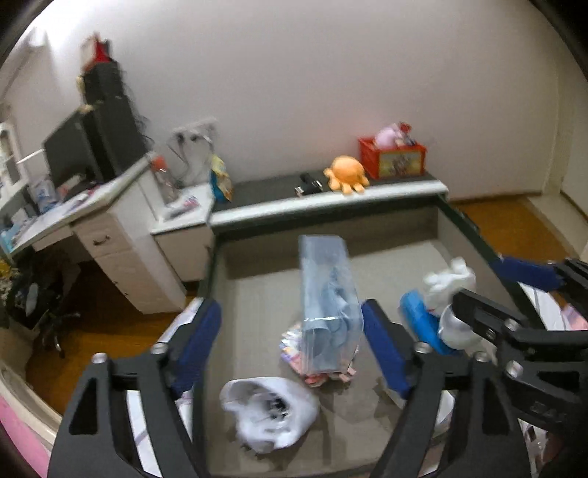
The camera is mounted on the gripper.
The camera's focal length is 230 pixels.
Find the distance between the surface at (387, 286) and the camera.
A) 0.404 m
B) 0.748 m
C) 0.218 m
C

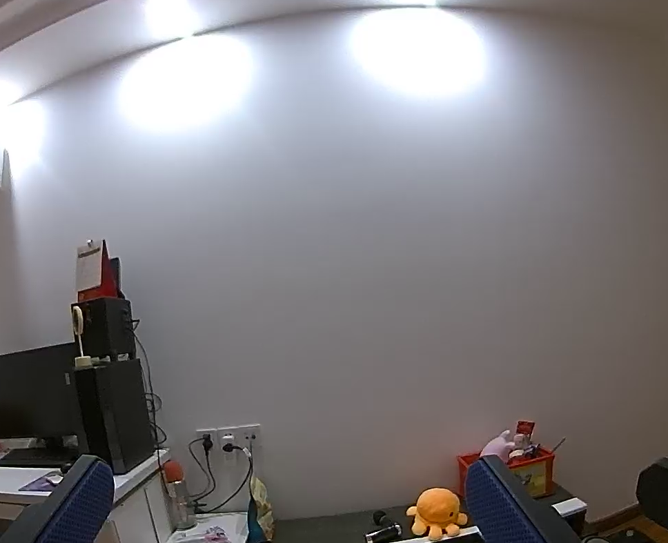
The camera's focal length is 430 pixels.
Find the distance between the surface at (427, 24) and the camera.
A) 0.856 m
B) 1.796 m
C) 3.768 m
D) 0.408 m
B

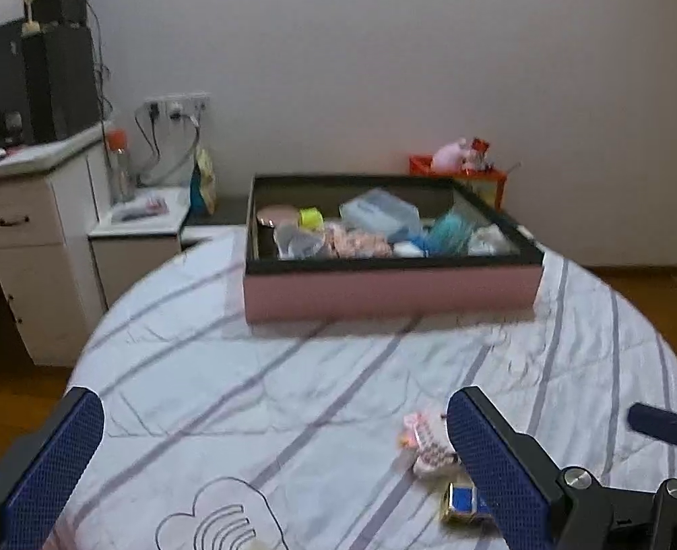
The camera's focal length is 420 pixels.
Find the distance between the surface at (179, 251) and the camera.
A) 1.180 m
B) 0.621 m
A

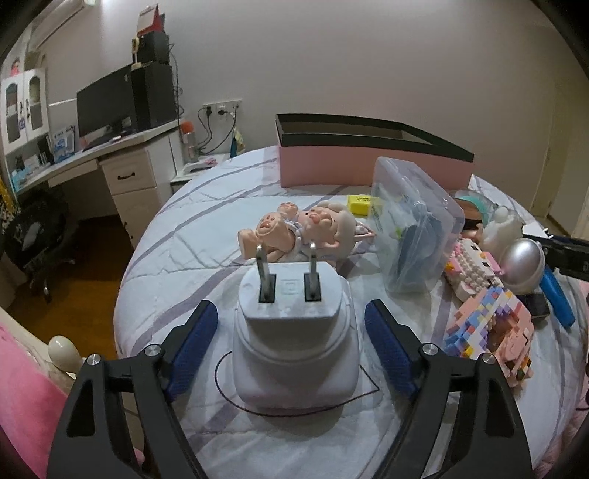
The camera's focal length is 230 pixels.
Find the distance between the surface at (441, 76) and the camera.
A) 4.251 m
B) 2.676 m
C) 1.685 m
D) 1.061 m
D

